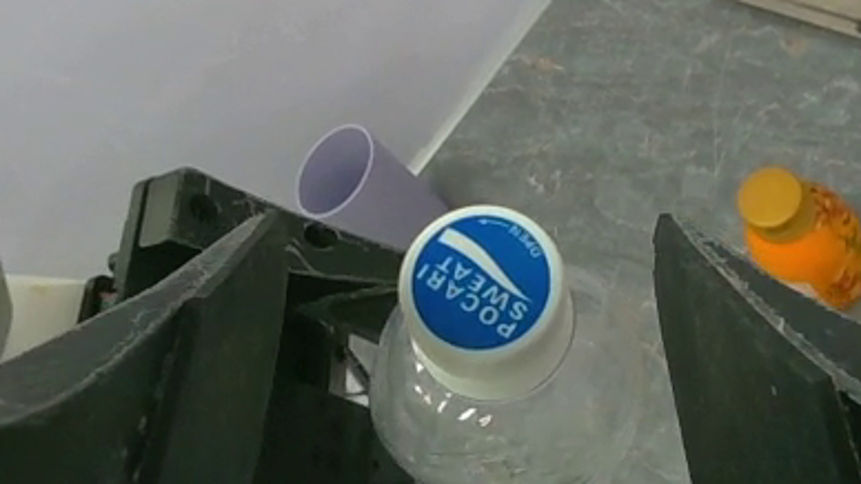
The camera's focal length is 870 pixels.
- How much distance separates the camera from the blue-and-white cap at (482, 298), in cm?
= 15.3
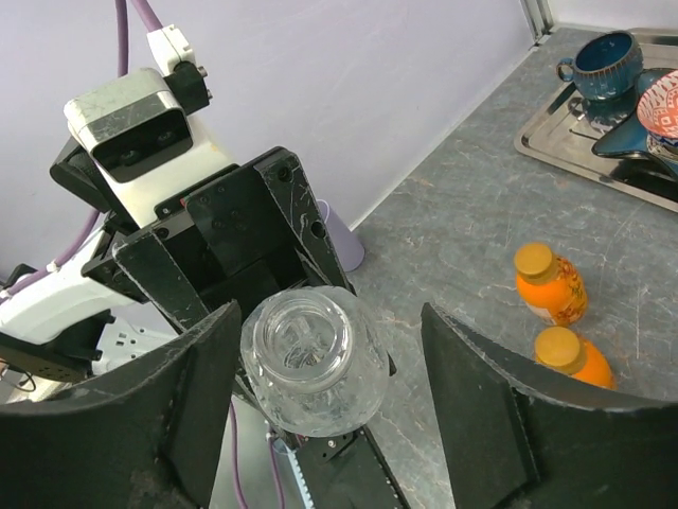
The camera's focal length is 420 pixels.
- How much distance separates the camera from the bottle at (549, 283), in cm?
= 43.6
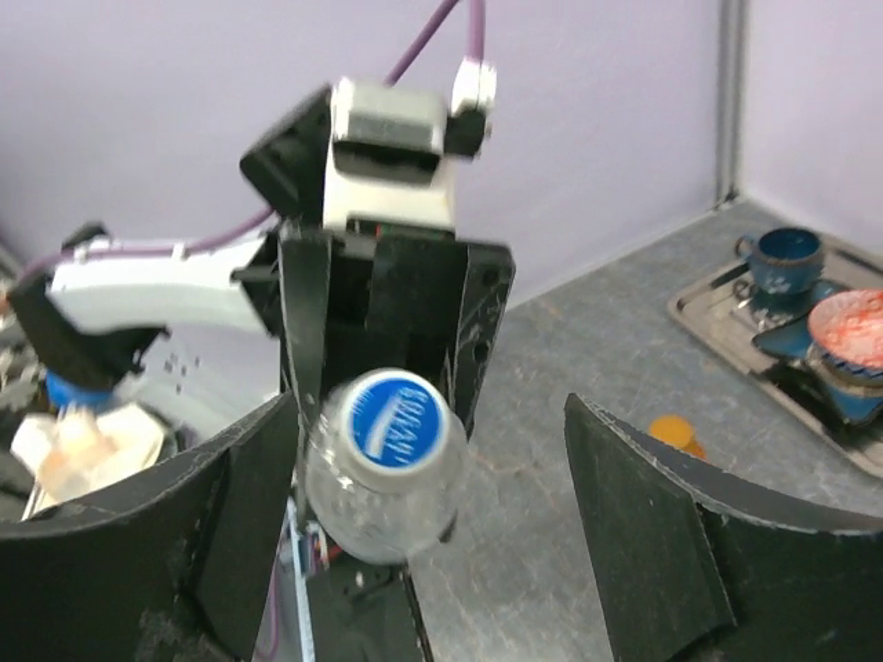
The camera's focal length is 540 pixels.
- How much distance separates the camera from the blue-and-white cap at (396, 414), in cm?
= 14.5
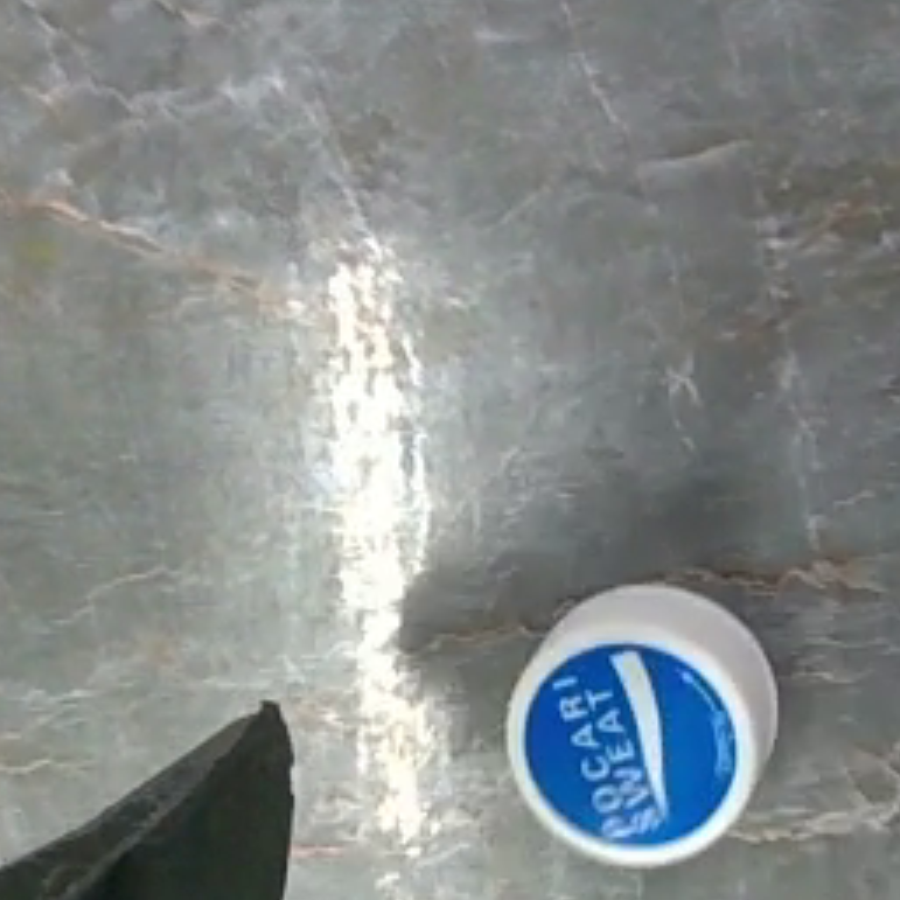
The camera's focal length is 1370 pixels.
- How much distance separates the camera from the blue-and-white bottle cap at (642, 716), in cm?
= 15.2
